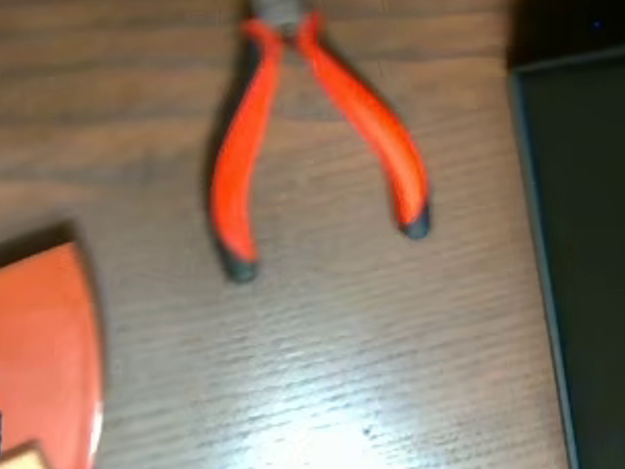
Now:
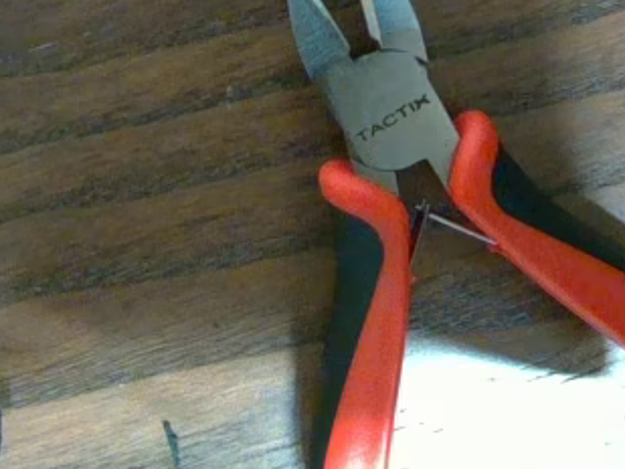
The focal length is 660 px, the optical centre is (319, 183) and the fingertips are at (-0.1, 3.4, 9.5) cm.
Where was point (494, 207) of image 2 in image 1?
[317, 49]
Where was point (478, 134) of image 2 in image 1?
[314, 21]
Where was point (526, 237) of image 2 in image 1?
[327, 68]
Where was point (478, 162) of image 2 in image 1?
[312, 26]
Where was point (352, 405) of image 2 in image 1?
[233, 139]
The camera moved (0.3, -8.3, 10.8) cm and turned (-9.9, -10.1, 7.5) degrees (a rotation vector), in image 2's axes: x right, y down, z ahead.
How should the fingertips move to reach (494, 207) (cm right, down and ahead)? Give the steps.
Match in image 1: (317, 49)
Lens distortion: small
Without the rotation = (317, 49) rotated by (9.9, 10.1, -7.5) degrees = (411, -84)
Parallax in y = -84 - 207 = -291 px
Pixels from centre = -84 - 183 = -267 px
Depth = (focal length · move down - pixels from centre · move ahead) / parallax = (660 · (-8.3) - (-267) · 10.8) / (-291) = (-5478 - (-2883.6)) / (-291) = -2594.4 / (-291) = 8.9 cm
Right of the camera = (x - centre x) · depth / focal length = (494 - 319) · 8.9 / 660 = 2.4 cm
Down from the camera = (y - centre y) · depth / focal length = (207 - 183) · 8.9 / 660 = 0.3 cm
From the fingertips = (right, down, depth) - fingertips = (2.4, 0.3, 8.9) - (-0.1, 3.4, 9.5) = (2.5, -3.1, -0.6) cm
Between the fingers? no
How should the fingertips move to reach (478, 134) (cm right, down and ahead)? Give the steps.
Match in image 1: (314, 21)
Lens distortion: small
Without the rotation = (314, 21) rotated by (9.9, 10.1, -7.5) degrees = (404, -115)
Parallax in y = -115 - 134 = -249 px
Pixels from centre = -115 - 183 = -298 px
Depth = (focal length · move down - pixels from centre · move ahead) / parallax = (660 · (-8.3) - (-298) · 10.8) / (-249) = (-5478 - (-3218.4)) / (-249) = -2259.6 / (-249) = 9.1 cm
Right of the camera = (x - centre x) · depth / focal length = (478 - 319) · 9.1 / 660 = 2.2 cm
Down from the camera = (y - centre y) · depth / focal length = (134 - 183) · 9.1 / 660 = -0.7 cm
From the fingertips = (right, down, depth) - fingertips = (2.2, -0.7, 9.1) - (-0.1, 3.4, 9.5) = (2.3, -4.1, -0.4) cm
Between the fingers? no
